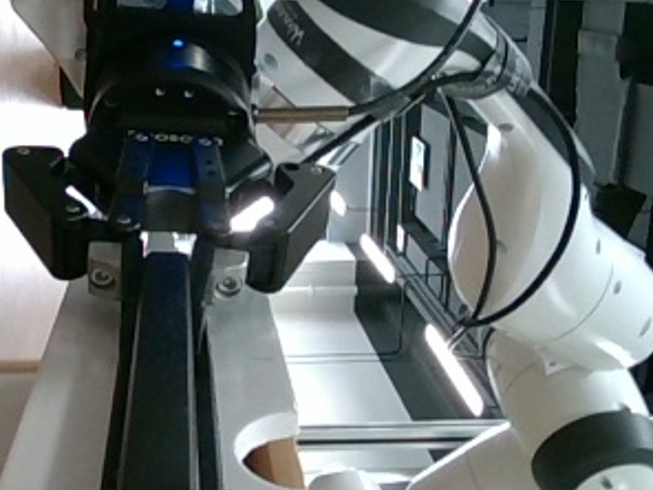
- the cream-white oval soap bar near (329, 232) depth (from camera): Cream-white oval soap bar not found
